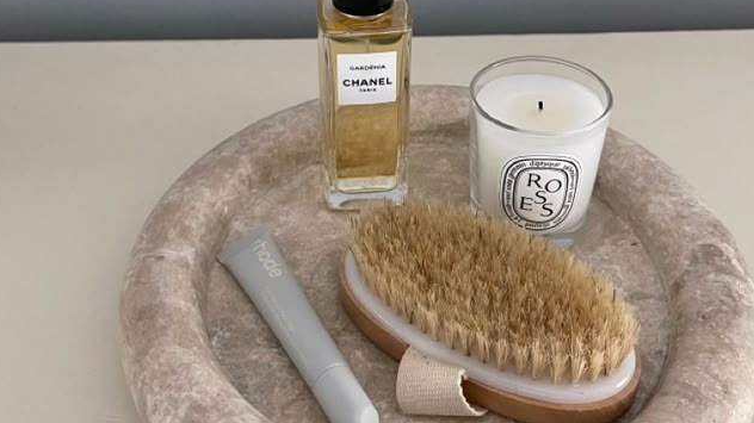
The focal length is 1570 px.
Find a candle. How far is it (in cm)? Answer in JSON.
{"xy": [537, 141], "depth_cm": 64.1}
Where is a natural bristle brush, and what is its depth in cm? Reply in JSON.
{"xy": [493, 313], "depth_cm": 59.2}
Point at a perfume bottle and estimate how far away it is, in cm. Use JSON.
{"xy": [363, 74], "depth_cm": 67.4}
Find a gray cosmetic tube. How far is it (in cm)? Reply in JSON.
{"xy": [301, 335], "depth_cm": 61.5}
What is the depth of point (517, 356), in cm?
57.9
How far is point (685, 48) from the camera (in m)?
0.82
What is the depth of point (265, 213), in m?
0.70
